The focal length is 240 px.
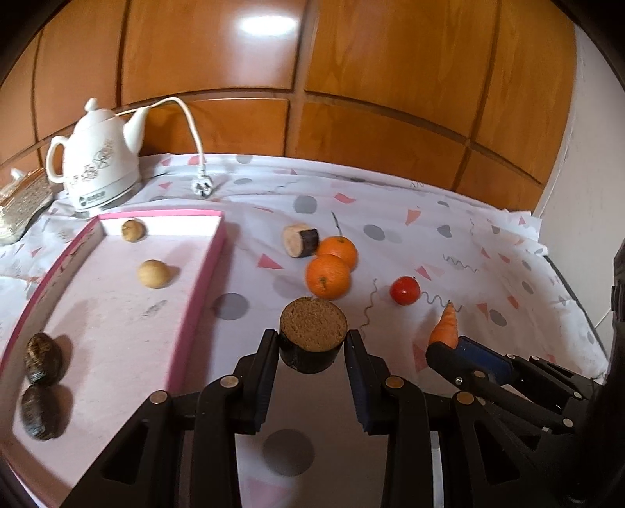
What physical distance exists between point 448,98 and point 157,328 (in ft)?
1.907

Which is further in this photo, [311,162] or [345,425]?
[311,162]

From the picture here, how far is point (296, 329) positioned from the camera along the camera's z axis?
114mm

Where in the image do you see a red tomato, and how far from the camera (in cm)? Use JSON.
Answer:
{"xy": [405, 290], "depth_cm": 21.4}

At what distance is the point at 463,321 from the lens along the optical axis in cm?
21.9

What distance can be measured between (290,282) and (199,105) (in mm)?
385

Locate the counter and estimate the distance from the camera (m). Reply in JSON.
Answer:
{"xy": [390, 218], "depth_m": 0.333}

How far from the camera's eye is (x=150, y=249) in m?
0.217

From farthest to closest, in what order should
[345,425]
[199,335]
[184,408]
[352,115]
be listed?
[352,115], [199,335], [345,425], [184,408]

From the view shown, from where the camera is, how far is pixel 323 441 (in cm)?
12.0

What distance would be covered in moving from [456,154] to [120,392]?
0.646m

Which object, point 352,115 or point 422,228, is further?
point 352,115

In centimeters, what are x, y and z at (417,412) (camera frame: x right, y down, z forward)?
(3.4, 4.4, 6.0)

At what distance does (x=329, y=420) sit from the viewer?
0.431 feet

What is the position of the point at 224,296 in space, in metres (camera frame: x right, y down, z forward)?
(-0.071, 0.020, 0.191)

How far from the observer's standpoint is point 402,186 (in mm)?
444

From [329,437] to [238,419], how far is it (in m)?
0.087

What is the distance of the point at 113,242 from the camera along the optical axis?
8.52 inches

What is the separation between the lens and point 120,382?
0.375ft
